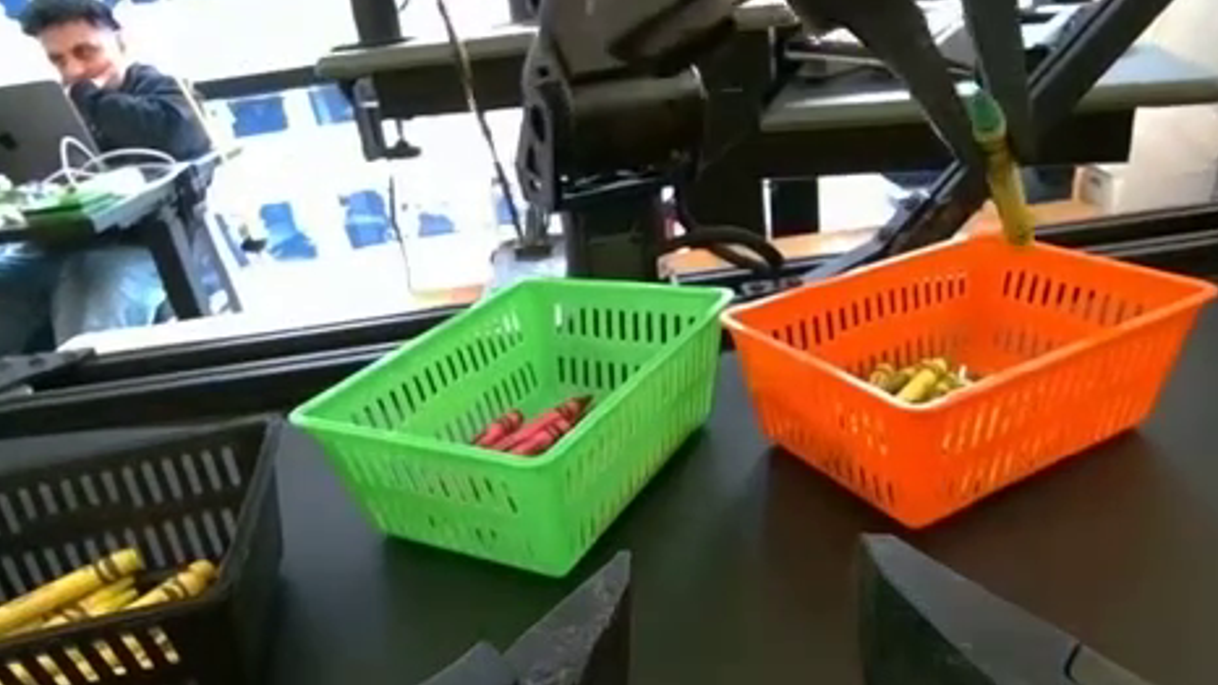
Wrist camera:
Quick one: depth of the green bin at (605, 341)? Depth: 39.5 centimeters.
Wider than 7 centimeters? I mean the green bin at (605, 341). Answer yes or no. yes
